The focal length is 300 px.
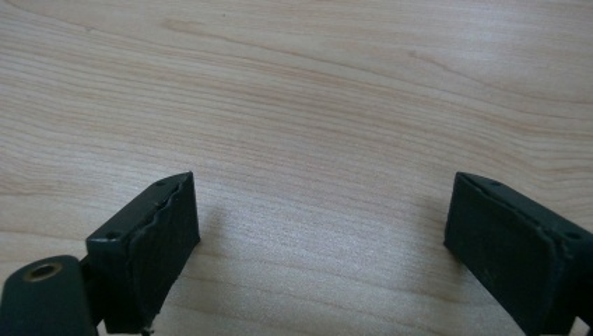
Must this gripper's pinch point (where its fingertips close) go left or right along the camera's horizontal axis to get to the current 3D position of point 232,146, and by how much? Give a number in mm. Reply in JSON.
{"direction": "left", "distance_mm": 33}

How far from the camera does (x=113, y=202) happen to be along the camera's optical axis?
10.9 cm

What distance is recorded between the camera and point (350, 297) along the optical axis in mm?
94

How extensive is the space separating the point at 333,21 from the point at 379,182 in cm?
8.3

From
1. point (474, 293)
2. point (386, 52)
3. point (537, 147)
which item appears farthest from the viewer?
point (386, 52)

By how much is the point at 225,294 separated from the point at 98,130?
84 mm

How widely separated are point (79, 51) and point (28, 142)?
0.160ft

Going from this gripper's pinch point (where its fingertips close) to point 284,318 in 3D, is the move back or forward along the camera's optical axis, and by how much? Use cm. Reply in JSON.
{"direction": "back", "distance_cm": 2.0}

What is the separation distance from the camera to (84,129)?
0.122 meters

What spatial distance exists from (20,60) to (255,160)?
0.122m

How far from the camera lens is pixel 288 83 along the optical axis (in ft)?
0.425

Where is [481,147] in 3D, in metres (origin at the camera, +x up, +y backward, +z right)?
(0.008, -0.115, 0.071)

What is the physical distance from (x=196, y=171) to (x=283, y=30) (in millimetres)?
79

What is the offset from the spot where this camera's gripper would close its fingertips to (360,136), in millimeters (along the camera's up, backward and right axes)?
(21, -6, 16)

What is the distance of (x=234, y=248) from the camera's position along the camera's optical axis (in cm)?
10.1

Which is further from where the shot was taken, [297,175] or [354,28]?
[354,28]

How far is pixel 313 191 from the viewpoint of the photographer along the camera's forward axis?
0.109 metres

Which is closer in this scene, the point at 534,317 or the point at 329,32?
the point at 534,317

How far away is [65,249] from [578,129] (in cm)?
19.4

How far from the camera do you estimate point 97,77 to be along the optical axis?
0.436ft

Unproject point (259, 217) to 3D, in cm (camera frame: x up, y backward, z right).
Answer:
(-1.7, -10.5, -1.2)

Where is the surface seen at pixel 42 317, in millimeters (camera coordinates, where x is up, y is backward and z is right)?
(-24, -48, -41)

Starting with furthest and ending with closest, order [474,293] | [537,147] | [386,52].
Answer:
[386,52] > [537,147] > [474,293]

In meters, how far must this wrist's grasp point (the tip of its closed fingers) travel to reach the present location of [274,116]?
0.035

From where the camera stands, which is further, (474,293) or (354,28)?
(354,28)

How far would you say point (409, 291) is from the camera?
95mm

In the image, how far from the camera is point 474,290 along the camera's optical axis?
0.310ft
